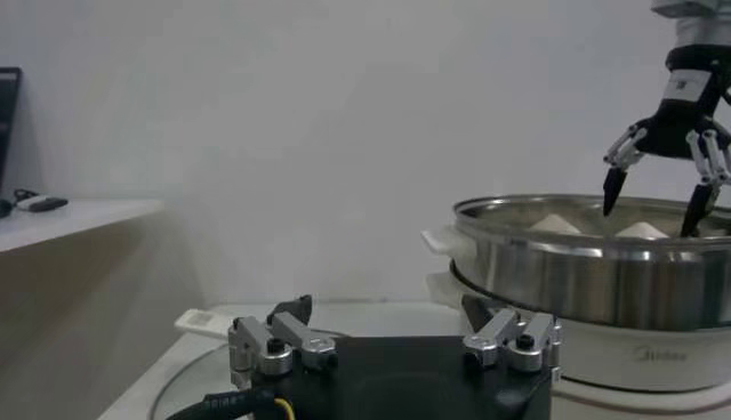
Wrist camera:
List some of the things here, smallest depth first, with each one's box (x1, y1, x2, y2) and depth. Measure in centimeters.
stainless steel steamer pot: [442, 195, 731, 331]; 27.9 cm
white electric cooker: [427, 273, 731, 420]; 29.6 cm
black computer mouse: [0, 200, 13, 219]; 49.7 cm

